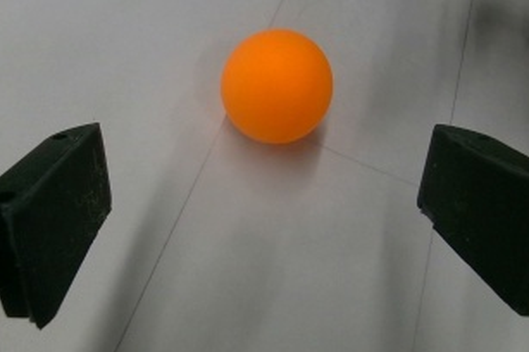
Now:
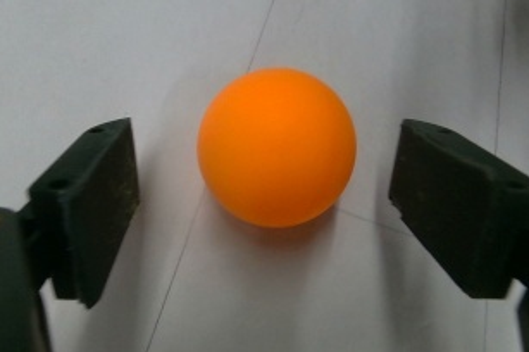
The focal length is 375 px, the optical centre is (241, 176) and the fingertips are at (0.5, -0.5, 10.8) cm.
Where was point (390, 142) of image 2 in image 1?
[368, 104]
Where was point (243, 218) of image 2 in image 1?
[251, 136]
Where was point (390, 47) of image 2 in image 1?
[373, 36]
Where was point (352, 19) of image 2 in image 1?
[344, 14]
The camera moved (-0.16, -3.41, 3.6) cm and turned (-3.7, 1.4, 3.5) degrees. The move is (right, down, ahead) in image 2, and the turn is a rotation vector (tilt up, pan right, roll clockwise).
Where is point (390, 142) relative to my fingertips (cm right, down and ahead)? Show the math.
In image 1: (368, 104)
Lens distortion: small
Corrected for the turn = (368, 104) rotated by (3.7, -1.4, -3.5) degrees = (354, 72)
Disparity in y = 72 − 142 = -70 px
Pixels from centre = 72 − 176 = -104 px
Depth = (focal length × move down − pixels from centre × move ahead) ÷ disparity = (375 × (-3.41) − (-104) × 3.6) ÷ (-70) = (-1278.75 − (-374.4)) ÷ (-70) = -904.35 ÷ (-70) = 12.9 cm
Right of the camera = (x − centre x) × depth ÷ focal length = (390 − 241) × 12.9 ÷ 375 = 5.1 cm
Down from the camera = (y − centre y) × depth ÷ focal length = (142 − 176) × 12.9 ÷ 375 = -1.2 cm
From the fingertips = (right, down, depth) − fingertips = (5.1, -1.2, 12.9) − (0.5, -0.5, 10.8) = (4.6, -0.7, 2.1) cm
Is that point where the fingertips would close? no
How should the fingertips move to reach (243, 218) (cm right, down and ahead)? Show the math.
In image 1: (251, 136)
Lens distortion: small
Corrected for the turn = (251, 136) rotated by (3.7, -1.4, -3.5) degrees = (239, 111)
Disparity in y = 111 − 218 = -107 px
Pixels from centre = 111 − 176 = -65 px
Depth = (focal length × move down − pixels from centre × move ahead) ÷ disparity = (375 × (-3.41) − (-65) × 3.6) ÷ (-107) = (-1278.75 − (-234)) ÷ (-107) = -1044.75 ÷ (-107) = 9.8 cm
Right of the camera = (x − centre x) × depth ÷ focal length = (243 − 241) × 9.8 ÷ 375 = 0.1 cm
Down from the camera = (y − centre y) × depth ÷ focal length = (218 − 176) × 9.8 ÷ 375 = 1.1 cm
From the fingertips = (right, down, depth) − fingertips = (0.1, 1.1, 9.8) − (0.5, -0.5, 10.8) = (-0.4, 1.6, -1.0) cm
Is that point where the fingertips would close? maybe
